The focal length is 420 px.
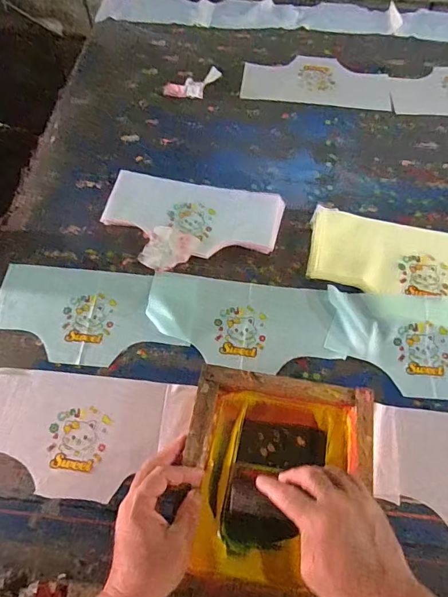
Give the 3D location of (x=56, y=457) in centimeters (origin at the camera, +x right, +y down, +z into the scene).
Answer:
(-21.7, 20.6, 54.0)

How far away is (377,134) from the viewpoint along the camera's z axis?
0.832 m

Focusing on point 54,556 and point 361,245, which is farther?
point 361,245

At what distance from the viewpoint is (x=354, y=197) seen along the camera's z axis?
29.67 inches

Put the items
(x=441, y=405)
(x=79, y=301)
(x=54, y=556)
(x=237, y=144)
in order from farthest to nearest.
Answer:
(x=237, y=144) → (x=79, y=301) → (x=441, y=405) → (x=54, y=556)

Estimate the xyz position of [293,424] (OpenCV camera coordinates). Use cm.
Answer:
(9.3, 17.0, 56.0)

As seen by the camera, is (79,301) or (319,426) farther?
(79,301)

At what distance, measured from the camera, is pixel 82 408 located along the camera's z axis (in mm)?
565

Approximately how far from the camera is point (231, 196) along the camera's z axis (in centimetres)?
71.9

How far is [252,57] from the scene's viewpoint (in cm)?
94.2

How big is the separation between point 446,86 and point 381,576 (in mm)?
956

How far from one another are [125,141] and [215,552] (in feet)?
2.308

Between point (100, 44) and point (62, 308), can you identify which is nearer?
point (62, 308)

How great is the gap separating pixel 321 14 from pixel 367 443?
1.008 m

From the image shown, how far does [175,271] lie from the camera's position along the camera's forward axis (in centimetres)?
66.7

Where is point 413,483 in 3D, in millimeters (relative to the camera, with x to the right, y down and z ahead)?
(245, 238, 536)

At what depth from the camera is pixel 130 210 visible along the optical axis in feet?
2.280

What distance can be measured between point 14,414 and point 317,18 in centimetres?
107.7

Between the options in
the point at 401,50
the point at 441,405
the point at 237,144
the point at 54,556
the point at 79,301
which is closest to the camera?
the point at 54,556

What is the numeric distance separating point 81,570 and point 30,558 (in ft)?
0.213

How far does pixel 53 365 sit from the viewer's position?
59.0 cm

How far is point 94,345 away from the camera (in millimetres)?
608

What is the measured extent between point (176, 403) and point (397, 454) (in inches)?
11.85
